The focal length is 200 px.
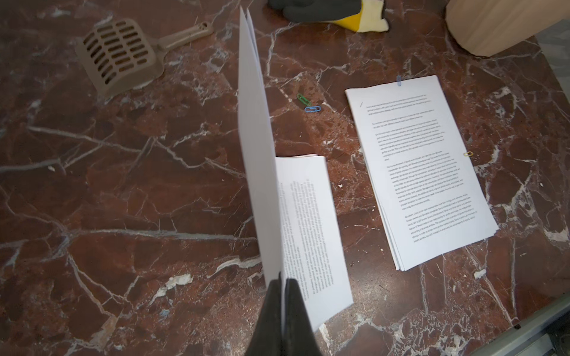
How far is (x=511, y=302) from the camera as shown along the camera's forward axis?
339mm

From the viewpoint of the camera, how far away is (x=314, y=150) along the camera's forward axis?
33.1cm

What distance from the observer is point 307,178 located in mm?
319

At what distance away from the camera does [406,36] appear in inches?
16.51

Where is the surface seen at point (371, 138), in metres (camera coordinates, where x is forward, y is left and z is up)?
(0.352, -0.154, 0.063)

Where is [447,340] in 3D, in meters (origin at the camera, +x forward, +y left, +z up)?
(0.307, -0.252, -0.237)

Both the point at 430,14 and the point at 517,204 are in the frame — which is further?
the point at 430,14

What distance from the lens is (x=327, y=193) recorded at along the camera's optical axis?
1.050ft

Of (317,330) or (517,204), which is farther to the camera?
(517,204)

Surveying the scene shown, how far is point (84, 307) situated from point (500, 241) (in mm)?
642

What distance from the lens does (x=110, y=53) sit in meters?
0.279

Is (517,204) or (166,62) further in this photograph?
(517,204)

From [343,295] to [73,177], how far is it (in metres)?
0.401

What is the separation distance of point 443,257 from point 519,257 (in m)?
0.161

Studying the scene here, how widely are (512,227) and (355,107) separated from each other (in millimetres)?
361

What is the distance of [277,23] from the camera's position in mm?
367

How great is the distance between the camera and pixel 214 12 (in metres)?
0.348
